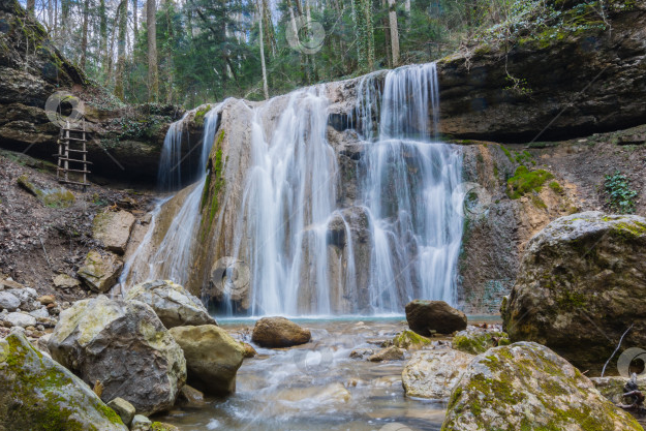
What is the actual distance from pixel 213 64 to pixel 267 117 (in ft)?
36.2

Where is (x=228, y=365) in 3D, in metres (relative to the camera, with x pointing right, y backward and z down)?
(-0.92, -3.82, 1.44)

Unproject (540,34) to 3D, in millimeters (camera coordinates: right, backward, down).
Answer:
(5709, -11157, -4810)

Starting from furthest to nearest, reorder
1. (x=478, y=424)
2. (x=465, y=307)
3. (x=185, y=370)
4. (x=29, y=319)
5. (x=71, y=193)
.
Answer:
(x=71, y=193), (x=465, y=307), (x=29, y=319), (x=185, y=370), (x=478, y=424)

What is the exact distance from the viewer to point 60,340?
3.12 metres

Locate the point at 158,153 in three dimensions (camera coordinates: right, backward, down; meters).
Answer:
(-6.10, -14.35, -2.30)

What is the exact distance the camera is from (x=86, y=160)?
13.3 metres

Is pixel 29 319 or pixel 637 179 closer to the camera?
pixel 29 319

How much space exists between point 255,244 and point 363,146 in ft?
14.4

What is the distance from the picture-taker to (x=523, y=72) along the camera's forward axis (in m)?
11.7

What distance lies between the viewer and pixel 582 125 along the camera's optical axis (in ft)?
39.9

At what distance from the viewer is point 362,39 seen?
18.8 meters

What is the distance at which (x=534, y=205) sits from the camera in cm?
1024

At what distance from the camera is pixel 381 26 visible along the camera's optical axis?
19.5m

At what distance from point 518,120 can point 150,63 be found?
556 inches

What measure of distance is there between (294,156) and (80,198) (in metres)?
6.93

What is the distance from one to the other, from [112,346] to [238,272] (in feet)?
21.6

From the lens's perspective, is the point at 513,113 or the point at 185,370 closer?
the point at 185,370

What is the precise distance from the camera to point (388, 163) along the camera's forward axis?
11.6m

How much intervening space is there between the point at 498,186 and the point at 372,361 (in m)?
7.61

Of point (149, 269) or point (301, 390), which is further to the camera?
point (149, 269)

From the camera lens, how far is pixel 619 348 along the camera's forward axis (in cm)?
377

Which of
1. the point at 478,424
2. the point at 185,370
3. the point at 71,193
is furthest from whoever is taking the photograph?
the point at 71,193
